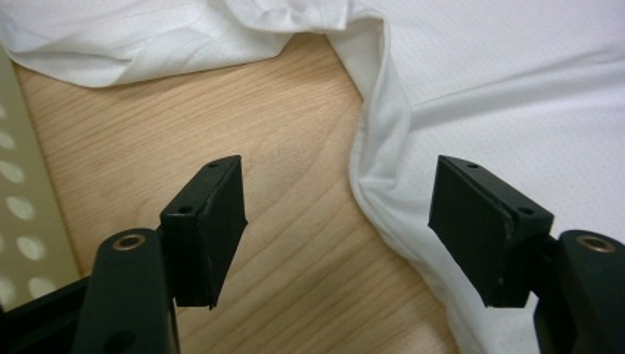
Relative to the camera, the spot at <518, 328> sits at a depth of 11 centimetres.
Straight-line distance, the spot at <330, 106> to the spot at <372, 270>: 7 centimetres.
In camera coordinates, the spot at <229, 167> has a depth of 9 centimetres.
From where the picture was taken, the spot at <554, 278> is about 7 centimetres away.
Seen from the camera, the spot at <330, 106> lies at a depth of 14 centimetres.
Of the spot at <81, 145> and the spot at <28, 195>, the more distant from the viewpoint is the spot at <81, 145>.
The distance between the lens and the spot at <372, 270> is 12 centimetres.
